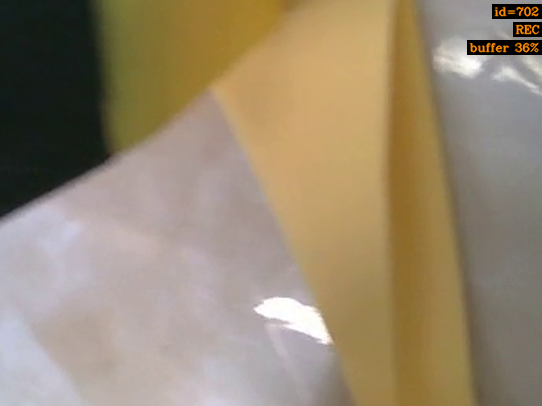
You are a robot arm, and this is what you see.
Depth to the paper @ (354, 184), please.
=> 92 mm
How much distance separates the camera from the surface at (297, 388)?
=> 104 mm
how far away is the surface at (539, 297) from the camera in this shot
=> 82 mm
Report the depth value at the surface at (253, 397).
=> 109 mm
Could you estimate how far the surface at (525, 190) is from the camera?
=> 81 mm
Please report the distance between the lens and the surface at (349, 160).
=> 92 mm
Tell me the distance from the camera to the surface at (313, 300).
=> 100 mm
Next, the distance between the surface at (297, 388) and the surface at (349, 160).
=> 40 mm
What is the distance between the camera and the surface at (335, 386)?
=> 100 mm
